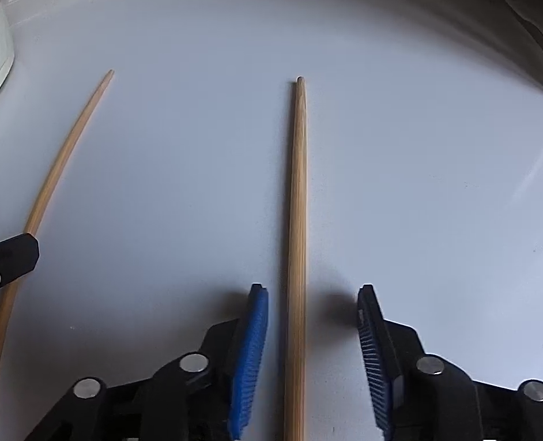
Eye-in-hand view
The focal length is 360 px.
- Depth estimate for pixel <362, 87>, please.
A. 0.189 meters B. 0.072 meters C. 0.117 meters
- A
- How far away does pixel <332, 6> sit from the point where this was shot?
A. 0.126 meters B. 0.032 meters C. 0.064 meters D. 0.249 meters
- D
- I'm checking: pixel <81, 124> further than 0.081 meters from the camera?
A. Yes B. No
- A
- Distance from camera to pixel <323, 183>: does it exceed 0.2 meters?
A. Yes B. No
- B
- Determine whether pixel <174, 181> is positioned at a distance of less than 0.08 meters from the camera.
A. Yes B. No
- B
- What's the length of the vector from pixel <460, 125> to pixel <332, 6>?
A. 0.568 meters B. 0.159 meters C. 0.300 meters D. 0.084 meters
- B
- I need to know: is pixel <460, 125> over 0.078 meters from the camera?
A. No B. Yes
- B
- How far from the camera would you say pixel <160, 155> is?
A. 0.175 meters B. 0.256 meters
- A
